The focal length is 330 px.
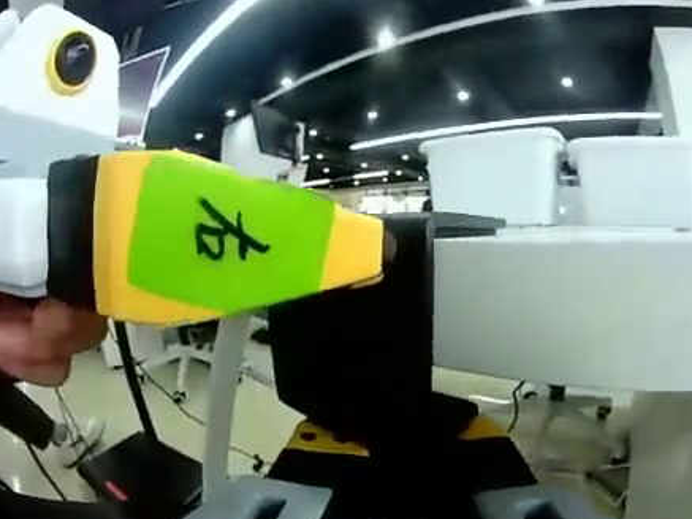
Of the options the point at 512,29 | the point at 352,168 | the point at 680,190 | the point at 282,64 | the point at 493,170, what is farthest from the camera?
the point at 352,168

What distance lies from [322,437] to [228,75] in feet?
15.498

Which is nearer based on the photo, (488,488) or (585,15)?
(488,488)

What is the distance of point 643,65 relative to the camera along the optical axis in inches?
87.23

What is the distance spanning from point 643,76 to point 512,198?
4081 millimetres

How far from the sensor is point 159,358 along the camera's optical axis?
1695 mm

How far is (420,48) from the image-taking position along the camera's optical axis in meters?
3.231

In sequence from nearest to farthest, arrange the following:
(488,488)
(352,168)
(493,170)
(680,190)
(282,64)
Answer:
(488,488), (680,190), (493,170), (282,64), (352,168)

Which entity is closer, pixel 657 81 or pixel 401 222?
pixel 401 222

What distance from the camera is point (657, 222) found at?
21.69 inches

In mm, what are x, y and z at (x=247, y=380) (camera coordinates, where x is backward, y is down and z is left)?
(-1716, 665, 562)

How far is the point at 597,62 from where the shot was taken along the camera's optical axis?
257.0cm

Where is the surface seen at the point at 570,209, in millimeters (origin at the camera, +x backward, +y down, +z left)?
(-805, -142, -648)

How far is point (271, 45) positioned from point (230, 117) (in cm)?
189.6

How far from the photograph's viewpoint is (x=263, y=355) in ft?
6.929

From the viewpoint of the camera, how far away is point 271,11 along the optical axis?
2670mm

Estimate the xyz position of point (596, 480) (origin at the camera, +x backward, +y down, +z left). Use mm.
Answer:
(-620, 692, -694)

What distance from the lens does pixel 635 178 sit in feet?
1.868

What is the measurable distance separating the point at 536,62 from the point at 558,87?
26.70 inches

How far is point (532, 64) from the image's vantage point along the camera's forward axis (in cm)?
303.2

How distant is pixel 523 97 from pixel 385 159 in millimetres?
2523

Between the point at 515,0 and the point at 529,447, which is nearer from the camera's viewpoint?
the point at 529,447

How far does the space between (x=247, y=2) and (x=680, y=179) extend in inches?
114.71
